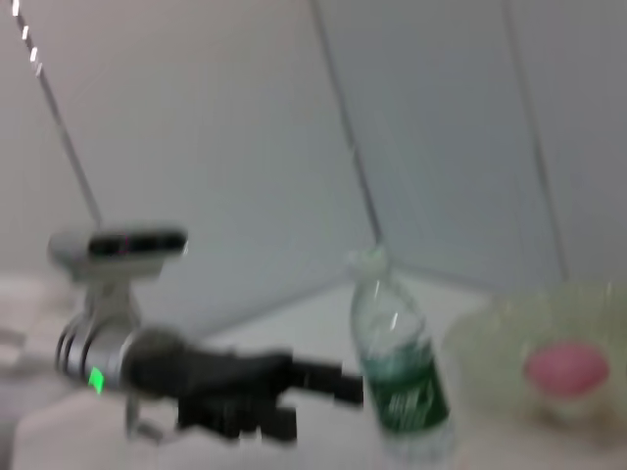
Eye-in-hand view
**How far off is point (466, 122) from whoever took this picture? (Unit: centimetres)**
about 69.1 centimetres

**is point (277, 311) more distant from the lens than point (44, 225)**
yes

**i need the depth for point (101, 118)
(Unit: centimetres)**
about 82.0 centimetres

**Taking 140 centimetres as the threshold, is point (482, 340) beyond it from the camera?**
no

